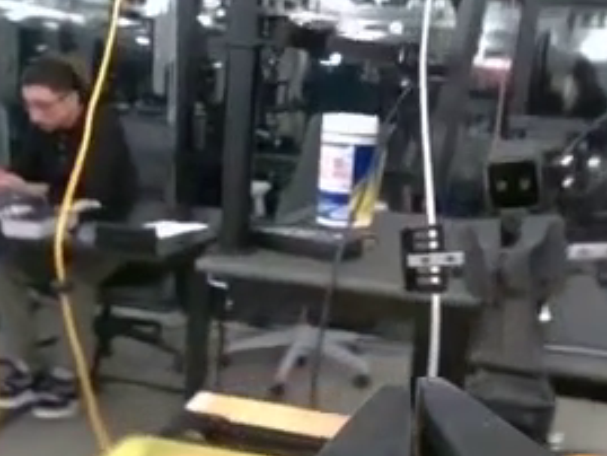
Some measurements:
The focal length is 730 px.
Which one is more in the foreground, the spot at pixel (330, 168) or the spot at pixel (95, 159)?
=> The spot at pixel (330, 168)
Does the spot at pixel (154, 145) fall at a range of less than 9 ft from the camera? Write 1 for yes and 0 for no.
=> 0
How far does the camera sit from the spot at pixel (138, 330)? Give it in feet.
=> Around 10.6 ft
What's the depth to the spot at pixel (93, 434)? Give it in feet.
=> Around 8.3 ft
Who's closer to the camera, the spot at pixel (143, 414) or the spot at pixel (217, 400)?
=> The spot at pixel (217, 400)
